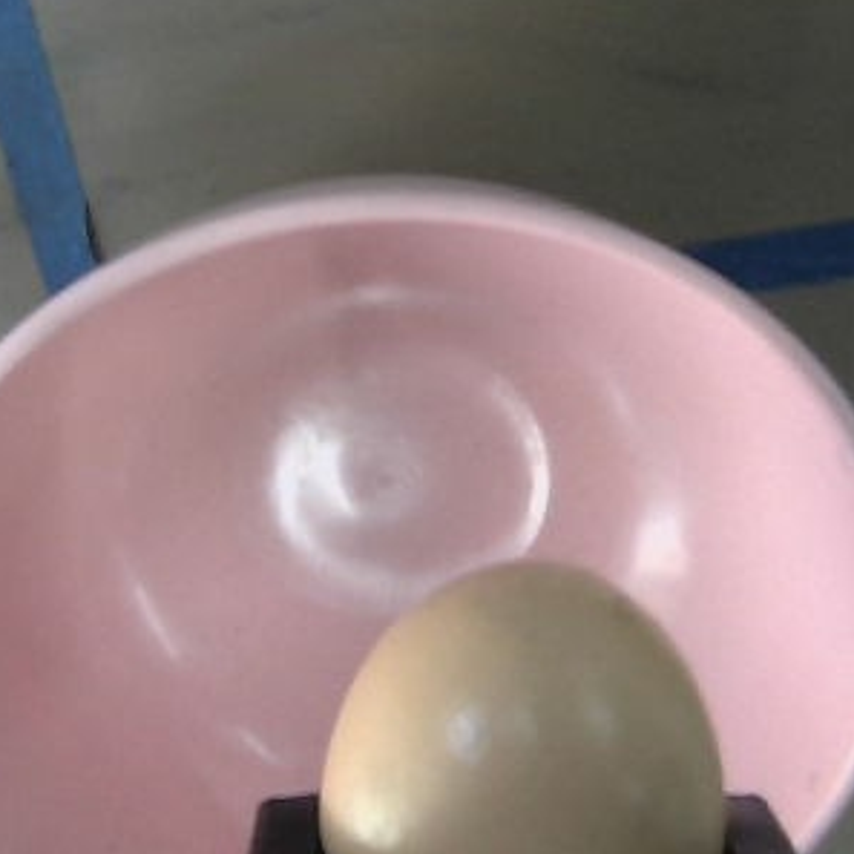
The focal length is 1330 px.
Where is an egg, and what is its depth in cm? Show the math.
Location: (524, 792)
Opposite edges: (326, 849), (721, 786)
Apparent size = sqrt((721 - 326)^2 + (849 - 786)^2) = 400 px
Real size ≈ 4.2 cm
Distance from the camera = focal length * real size / apparent size = 1330 * 4.2 / 400 = 14.0 cm
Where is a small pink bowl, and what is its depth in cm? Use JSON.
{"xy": [332, 398], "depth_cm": 20.6}
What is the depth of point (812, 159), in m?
0.200
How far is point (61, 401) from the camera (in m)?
0.170
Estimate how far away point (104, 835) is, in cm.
19.9
